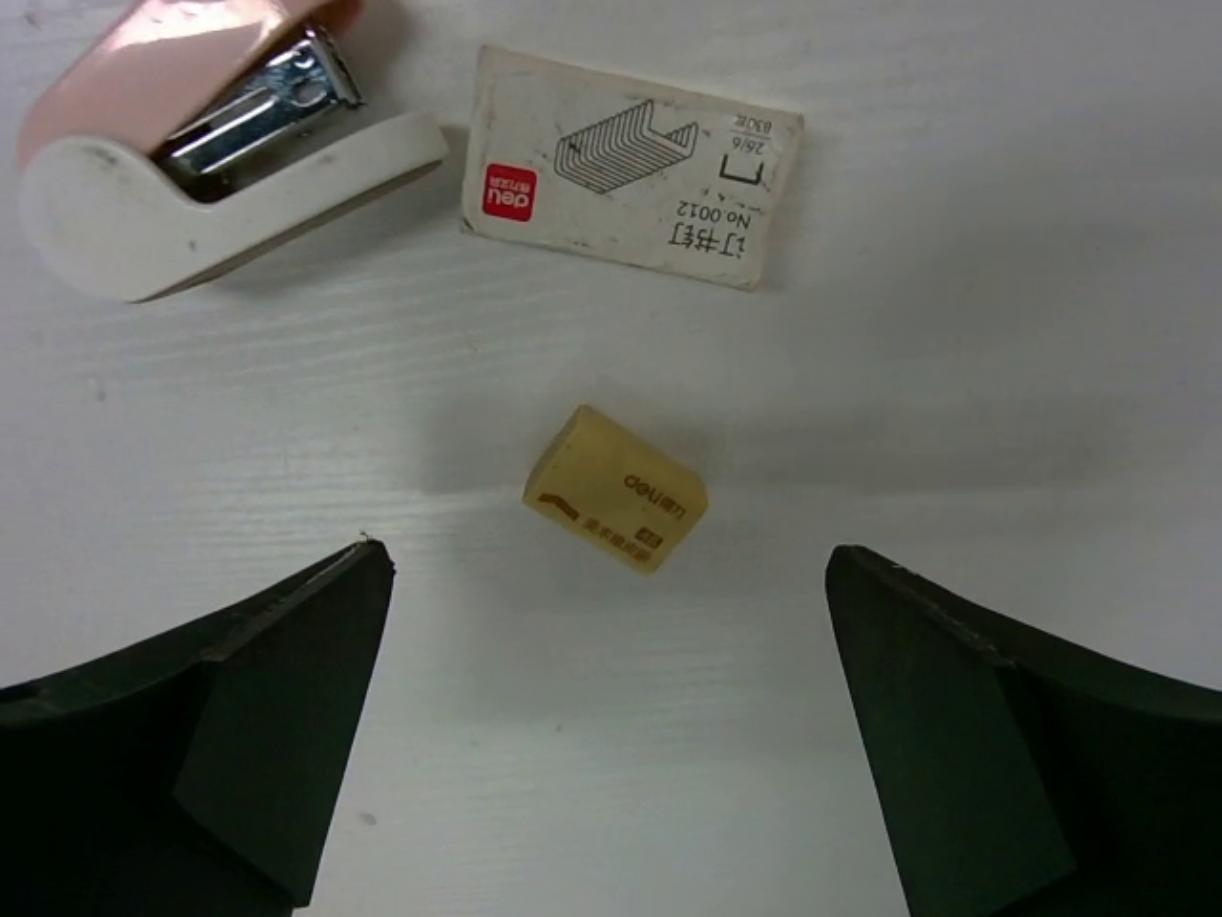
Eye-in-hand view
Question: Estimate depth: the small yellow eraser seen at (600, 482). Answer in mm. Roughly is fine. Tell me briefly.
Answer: Somewhere near 151 mm.

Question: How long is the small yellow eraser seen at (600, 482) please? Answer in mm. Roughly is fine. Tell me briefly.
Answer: around 33 mm

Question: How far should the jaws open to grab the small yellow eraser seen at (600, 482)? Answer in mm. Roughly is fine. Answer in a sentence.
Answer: I'd say 23 mm.

